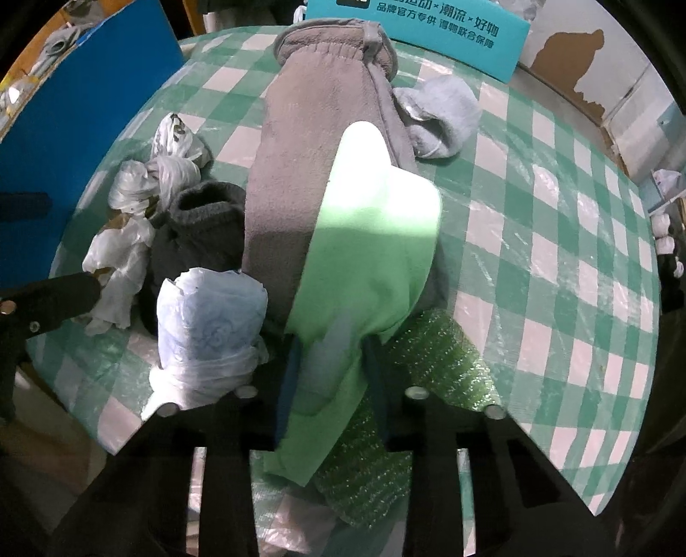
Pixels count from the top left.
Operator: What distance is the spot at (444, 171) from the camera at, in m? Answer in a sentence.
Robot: The estimated depth of the spot at (444, 171) from the camera is 0.164 m.
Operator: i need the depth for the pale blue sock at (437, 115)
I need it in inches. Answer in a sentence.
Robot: From the lens, the pale blue sock at (437, 115) is about 4.9 in away.
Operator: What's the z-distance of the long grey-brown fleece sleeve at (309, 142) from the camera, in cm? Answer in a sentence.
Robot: The long grey-brown fleece sleeve at (309, 142) sits 11.9 cm from the camera.
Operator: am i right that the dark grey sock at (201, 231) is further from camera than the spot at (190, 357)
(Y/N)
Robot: Y
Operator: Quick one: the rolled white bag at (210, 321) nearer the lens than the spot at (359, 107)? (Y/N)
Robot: Y
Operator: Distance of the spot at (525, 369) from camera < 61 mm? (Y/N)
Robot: N
